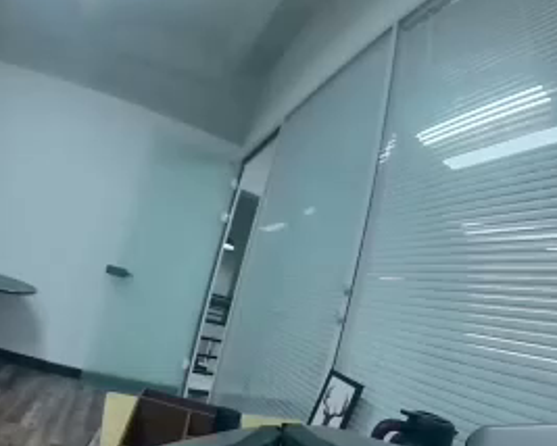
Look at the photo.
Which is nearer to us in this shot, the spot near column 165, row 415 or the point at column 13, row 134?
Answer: the spot near column 165, row 415
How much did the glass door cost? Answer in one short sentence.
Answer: The photo can't show what the glass door cost.
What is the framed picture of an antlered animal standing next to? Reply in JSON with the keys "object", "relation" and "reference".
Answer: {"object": "framed picture", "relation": "next to", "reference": "glass wall with blinds"}
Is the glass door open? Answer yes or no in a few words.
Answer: Yes, it is open.
